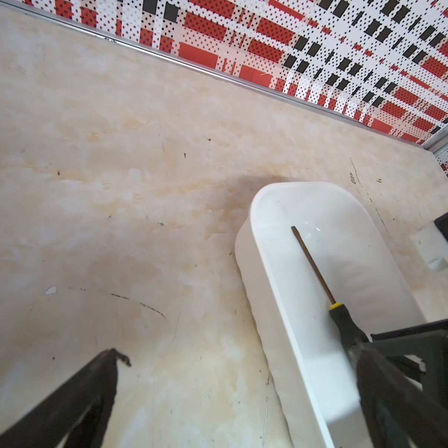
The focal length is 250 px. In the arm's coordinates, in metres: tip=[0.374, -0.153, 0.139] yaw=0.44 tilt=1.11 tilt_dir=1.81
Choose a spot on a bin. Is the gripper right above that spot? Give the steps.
Bin: at (293, 349)
Spot straight below the gripper: (169, 387)
Gap right in the picture ≈ 0.070 m
Gap up in the picture ≈ 0.019 m
Picture right, in the arm's axes = (cos(yaw), sin(yaw)) = (cos(0.44), sin(0.44)) = (0.905, 0.426)
Picture up, in the arm's axes = (-sin(yaw), cos(yaw)) = (-0.426, 0.905)
Move = gap right × picture right + gap up × picture up = 0.070 × (0.905, 0.426) + 0.019 × (-0.426, 0.905) = (0.055, 0.047) m
Target = tip + move = (0.374, -0.153) + (0.055, 0.047) = (0.429, -0.106) m
Length of the move = √(0.055² + 0.047²) = 0.072 m
Lined up (within 0.02 m)? 0.072 ≥ 0.02, so no
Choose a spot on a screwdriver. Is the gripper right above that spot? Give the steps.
Screwdriver: at (315, 267)
Spot straight below the gripper: (169, 387)
Gap right in the picture ≈ 0.156 m
Gap up in the picture ≈ 0.117 m
Picture right, in the arm's axes = (cos(yaw), sin(yaw)) = (cos(0.44), sin(0.44)) = (0.905, 0.426)
Picture up, in the arm's axes = (-sin(yaw), cos(yaw)) = (-0.426, 0.905)
Move = gap right × picture right + gap up × picture up = 0.156 × (0.905, 0.426) + 0.117 × (-0.426, 0.905) = (0.091, 0.172) m
Target = tip + move = (0.374, -0.153) + (0.091, 0.172) = (0.465, 0.019) m
Length of the move = √(0.091² + 0.172²) = 0.195 m
Lined up (within 0.02 m)? 0.195 ≥ 0.02, so no
